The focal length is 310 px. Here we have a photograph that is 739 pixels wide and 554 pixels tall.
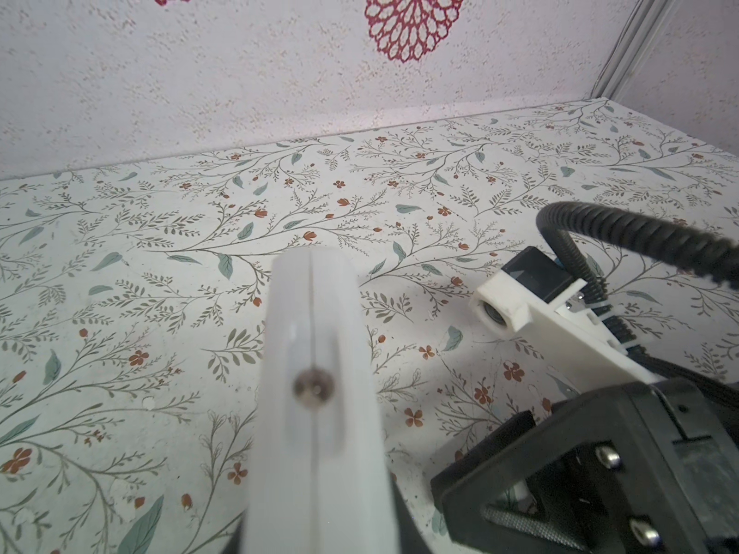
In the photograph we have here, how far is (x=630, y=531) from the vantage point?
123 millimetres

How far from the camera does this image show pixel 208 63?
428 millimetres

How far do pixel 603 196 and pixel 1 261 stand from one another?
0.727 metres

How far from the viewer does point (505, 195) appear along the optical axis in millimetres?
438

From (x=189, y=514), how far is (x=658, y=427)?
237mm

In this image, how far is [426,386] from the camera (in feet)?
0.834

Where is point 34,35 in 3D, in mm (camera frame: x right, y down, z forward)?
(-417, -284, 330)

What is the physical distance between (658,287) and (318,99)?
50.8cm

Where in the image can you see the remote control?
(314, 345)

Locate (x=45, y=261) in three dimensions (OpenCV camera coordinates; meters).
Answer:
(-0.350, -0.016, 0.291)

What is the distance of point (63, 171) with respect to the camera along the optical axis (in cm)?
42.8

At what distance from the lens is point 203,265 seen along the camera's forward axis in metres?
0.311

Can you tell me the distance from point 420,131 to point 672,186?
1.143 ft

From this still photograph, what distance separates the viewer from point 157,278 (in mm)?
293

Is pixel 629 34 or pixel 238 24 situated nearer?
pixel 238 24

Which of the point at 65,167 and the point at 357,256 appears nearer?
the point at 357,256

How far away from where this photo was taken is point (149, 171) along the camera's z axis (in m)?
0.413

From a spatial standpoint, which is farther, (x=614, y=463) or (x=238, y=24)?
(x=238, y=24)
